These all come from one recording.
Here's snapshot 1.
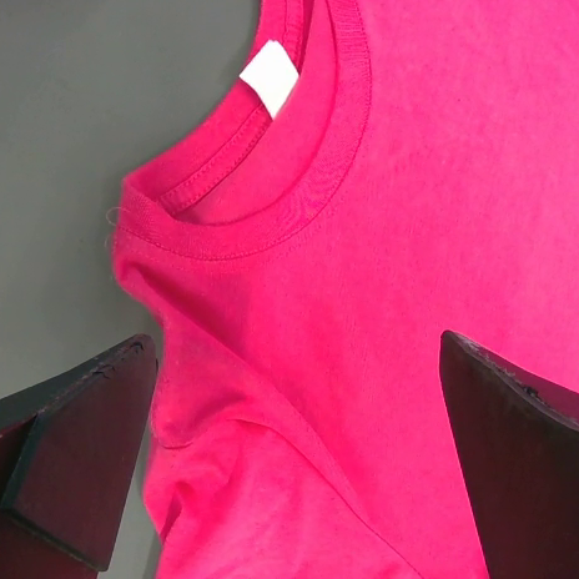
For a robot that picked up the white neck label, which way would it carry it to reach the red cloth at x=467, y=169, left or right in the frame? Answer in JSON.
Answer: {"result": "right"}
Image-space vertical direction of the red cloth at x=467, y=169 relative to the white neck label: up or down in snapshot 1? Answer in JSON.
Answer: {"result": "down"}
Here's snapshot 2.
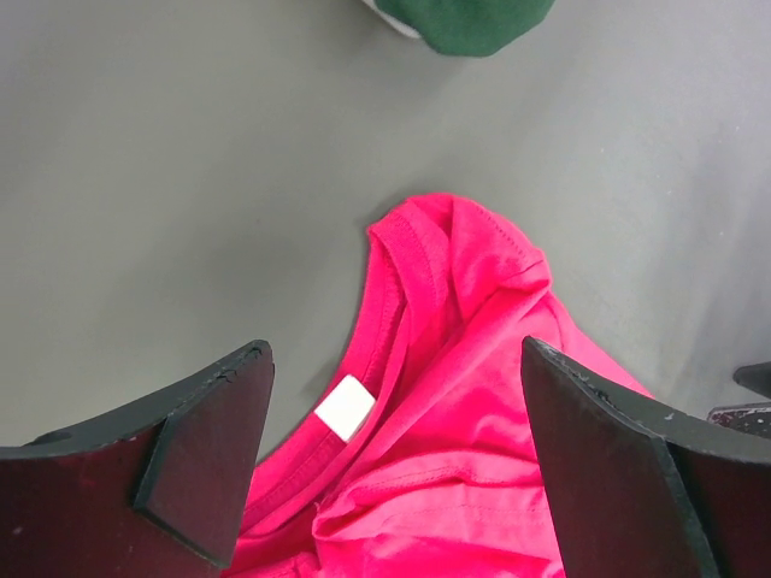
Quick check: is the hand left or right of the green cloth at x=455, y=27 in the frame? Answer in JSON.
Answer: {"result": "left"}
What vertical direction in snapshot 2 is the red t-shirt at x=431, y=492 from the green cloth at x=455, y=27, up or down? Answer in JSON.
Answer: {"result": "down"}
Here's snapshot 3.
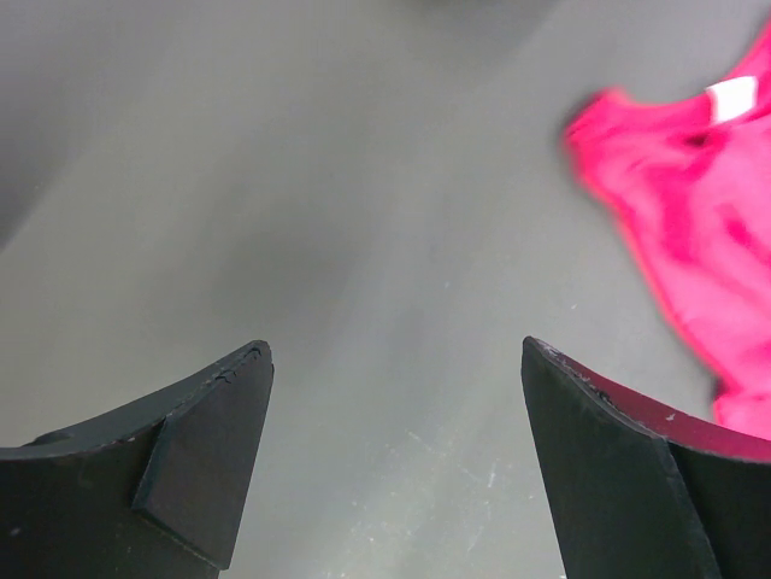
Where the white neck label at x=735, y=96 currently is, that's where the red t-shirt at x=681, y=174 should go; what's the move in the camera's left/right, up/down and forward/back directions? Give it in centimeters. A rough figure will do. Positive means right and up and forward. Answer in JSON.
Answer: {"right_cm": 4, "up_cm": 5, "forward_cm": 1}
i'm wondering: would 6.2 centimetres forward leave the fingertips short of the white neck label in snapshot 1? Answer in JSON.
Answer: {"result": true}
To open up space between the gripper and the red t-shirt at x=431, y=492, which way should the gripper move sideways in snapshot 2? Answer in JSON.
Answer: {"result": "left"}
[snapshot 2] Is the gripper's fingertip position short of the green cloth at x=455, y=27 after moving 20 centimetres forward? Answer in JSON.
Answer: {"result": false}
